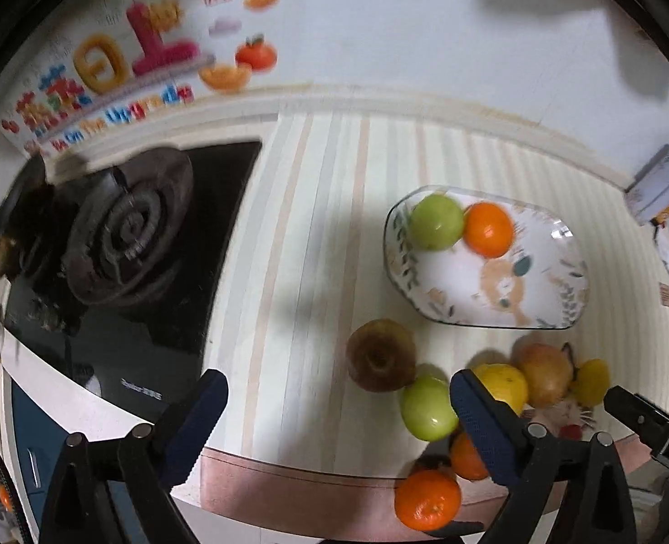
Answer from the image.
[request] I wonder if the striped mat near (317,208) is further away from the camera than the green apple near (435,221). Return a boolean.
[reply] true
[request] I wonder if the black gas stove near (126,236) is further away from the camera than the yellow lemon near (503,386). Return a boolean.
[reply] true
[request] I wonder if the large red-yellow apple near (543,368) is further away from the camera than the orange near (489,229). Return a boolean.
[reply] false
